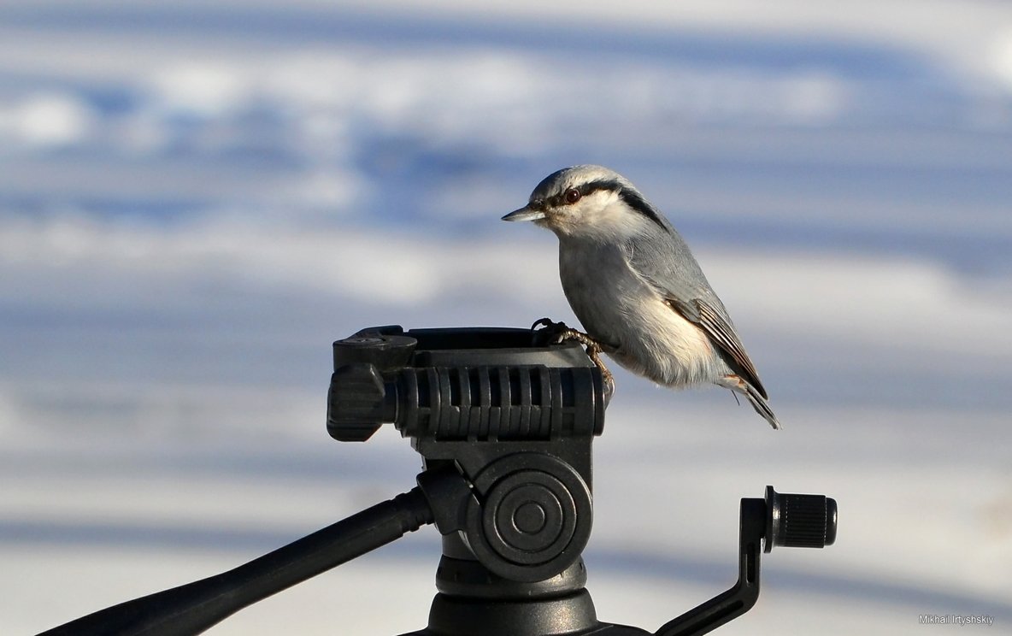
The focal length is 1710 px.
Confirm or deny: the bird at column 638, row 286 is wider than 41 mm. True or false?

True

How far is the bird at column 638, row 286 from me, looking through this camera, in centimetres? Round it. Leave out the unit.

56

